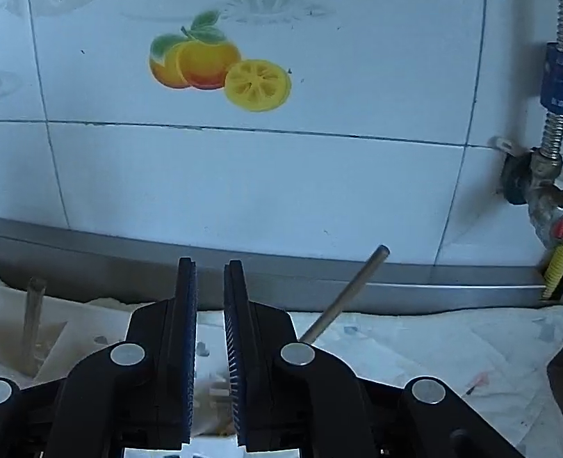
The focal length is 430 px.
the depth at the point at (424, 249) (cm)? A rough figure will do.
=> 35 centimetres
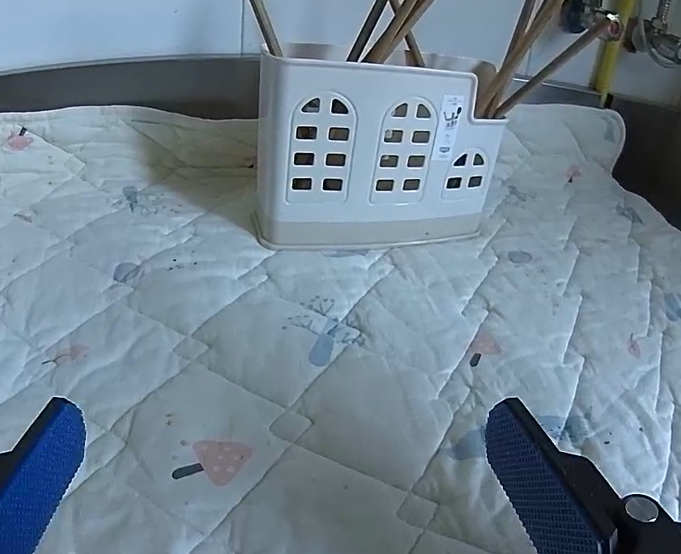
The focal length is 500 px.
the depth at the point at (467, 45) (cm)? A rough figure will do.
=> 50 centimetres
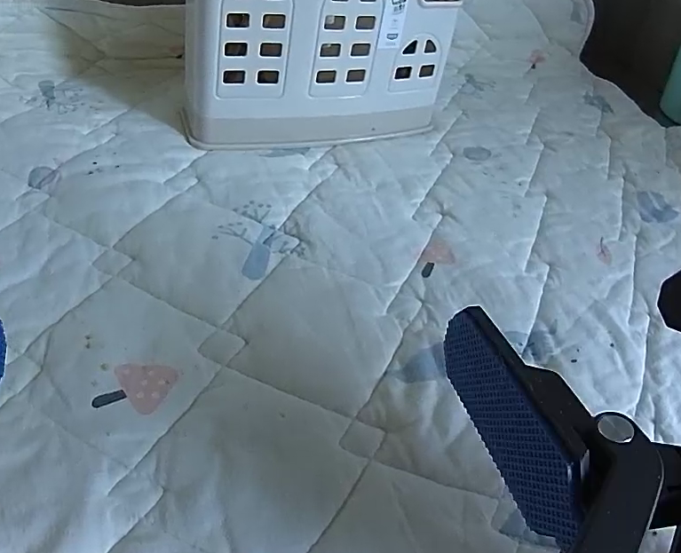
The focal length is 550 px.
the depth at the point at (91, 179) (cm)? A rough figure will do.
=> 31 centimetres
